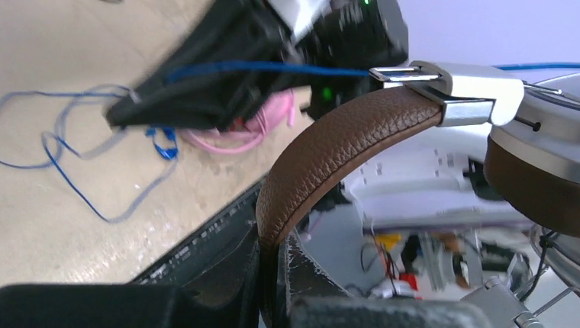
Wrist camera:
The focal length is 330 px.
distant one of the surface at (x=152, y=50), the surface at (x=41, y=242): surface at (x=152, y=50)
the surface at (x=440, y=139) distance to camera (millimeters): 365
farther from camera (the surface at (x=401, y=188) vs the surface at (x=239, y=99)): surface at (x=401, y=188)
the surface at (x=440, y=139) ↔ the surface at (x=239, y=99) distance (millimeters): 239
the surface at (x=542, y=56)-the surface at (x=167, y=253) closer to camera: surface at (x=167, y=253)
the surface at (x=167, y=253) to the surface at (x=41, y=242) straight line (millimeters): 147
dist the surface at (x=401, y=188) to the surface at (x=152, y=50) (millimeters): 435
